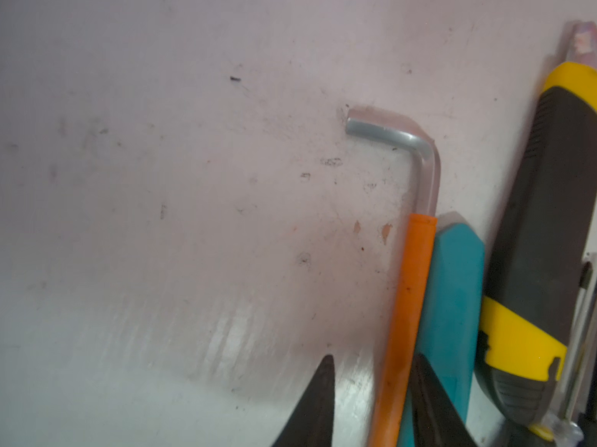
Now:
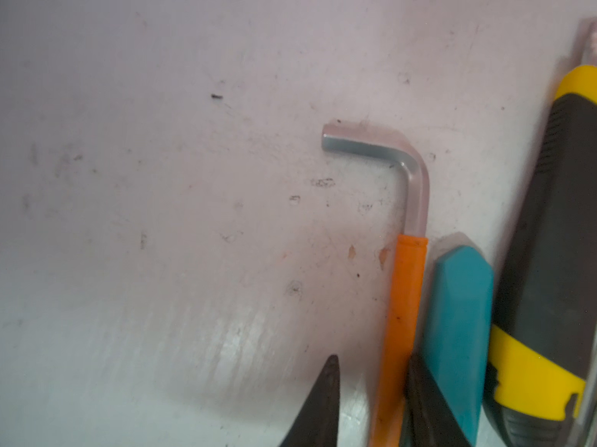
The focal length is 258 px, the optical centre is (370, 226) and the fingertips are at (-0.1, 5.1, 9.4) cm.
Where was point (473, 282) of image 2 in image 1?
[467, 256]
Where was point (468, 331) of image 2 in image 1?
[462, 301]
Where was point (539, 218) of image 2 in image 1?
[526, 198]
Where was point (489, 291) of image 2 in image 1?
[480, 265]
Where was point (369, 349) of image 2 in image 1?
[372, 318]
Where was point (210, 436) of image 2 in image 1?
[215, 410]
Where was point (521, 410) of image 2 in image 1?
[508, 371]
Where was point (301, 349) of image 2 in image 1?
[308, 317]
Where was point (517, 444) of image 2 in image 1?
[506, 403]
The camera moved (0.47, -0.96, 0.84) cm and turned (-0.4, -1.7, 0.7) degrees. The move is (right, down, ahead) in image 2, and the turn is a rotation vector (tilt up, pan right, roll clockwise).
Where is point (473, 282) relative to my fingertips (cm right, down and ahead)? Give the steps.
Match in image 1: (467, 256)
Lens distortion: small, but non-square pixels can throw off triangulation
Estimated depth ≈ 9.9 cm
Right of the camera = (x − centre x) × depth ÷ focal length = (473 − 370) × 9.9 ÷ 258 = 4.0 cm
Down from the camera = (y − centre y) × depth ÷ focal length = (282 − 226) × 9.9 ÷ 258 = 2.1 cm
From the fingertips = (right, down, depth) − fingertips = (4.0, 2.1, 9.9) − (-0.1, 5.1, 9.4) = (4.1, -3.0, 0.5) cm
Between the fingers? no
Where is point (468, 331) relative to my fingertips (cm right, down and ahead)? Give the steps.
Match in image 1: (462, 301)
Lens distortion: small
With the camera's turn undone = (462, 301) rotated by (0.4, 1.7, -0.7) degrees = (471, 299)
Shift in y = 299 − 331 = -32 px
Pixels from centre = 299 − 226 = 73 px
Depth = (focal length × move down − pixels from centre × move ahead) ÷ shift = (258 × (-0.96) − 73 × 0.84) ÷ (-32) = (-247.68 − 61.32) ÷ (-32) = -309 ÷ (-32) = 9.7 cm
Right of the camera ≈ 3.7 cm
Down from the camera ≈ 3.7 cm
From the fingertips = (right, down, depth) − fingertips = (3.7, 3.7, 9.7) − (-0.1, 5.1, 9.4) = (3.8, -1.4, 0.3) cm
Between the fingers? maybe
